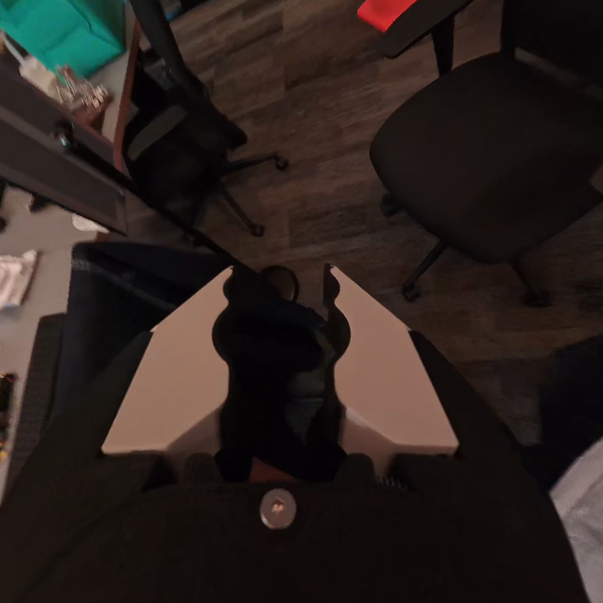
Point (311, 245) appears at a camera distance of 1.42 meters.
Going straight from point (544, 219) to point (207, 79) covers 2.17 meters.
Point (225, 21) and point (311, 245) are 1.92 meters apart.
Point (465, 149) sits 0.76 meters from the camera.
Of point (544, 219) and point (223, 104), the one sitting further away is point (223, 104).
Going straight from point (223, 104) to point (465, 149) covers 1.67 meters.
